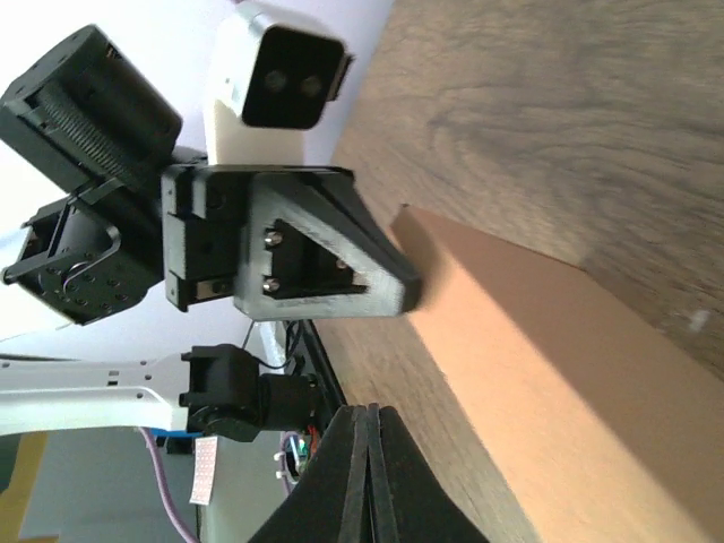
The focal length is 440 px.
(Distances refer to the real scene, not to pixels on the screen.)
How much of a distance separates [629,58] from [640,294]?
0.14m

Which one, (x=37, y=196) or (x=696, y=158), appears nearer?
(x=696, y=158)

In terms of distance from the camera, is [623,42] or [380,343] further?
[380,343]

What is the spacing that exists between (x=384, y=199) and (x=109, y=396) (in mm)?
329

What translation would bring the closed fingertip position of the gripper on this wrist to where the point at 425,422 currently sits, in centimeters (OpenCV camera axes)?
(5.1, 8.6, 25.6)

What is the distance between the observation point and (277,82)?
17.4 centimetres

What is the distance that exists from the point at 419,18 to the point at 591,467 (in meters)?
0.51

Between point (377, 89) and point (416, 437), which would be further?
point (377, 89)

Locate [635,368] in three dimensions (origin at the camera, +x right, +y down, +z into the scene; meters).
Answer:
(0.098, 0.034, 0.155)

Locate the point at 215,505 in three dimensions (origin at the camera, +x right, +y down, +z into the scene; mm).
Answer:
(-258, 417, 781)

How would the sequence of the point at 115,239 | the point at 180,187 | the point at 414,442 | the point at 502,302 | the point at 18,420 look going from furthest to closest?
the point at 18,420, the point at 115,239, the point at 180,187, the point at 502,302, the point at 414,442

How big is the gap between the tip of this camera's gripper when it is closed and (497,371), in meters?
0.06

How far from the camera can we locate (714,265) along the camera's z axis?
0.20 meters

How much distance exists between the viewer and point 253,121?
179 millimetres

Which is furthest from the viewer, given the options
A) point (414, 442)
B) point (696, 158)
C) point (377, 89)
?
point (377, 89)

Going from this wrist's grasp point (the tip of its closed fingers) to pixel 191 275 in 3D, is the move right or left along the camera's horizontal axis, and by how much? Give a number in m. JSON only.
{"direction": "left", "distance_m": 0.074}

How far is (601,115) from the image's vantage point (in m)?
0.27

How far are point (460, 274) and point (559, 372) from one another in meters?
0.05

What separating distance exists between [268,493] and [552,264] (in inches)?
20.14

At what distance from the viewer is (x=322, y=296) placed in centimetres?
18.1

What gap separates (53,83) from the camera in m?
0.19

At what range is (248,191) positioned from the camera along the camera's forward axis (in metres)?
0.19

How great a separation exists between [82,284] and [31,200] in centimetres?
40.6

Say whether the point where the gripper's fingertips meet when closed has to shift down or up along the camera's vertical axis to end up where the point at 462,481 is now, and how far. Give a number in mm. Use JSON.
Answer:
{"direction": "down", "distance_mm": 113}

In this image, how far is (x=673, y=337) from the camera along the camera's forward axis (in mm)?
211

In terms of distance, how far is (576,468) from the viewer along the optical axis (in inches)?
4.30

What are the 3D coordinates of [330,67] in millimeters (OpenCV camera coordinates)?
(-12, -86, 185)
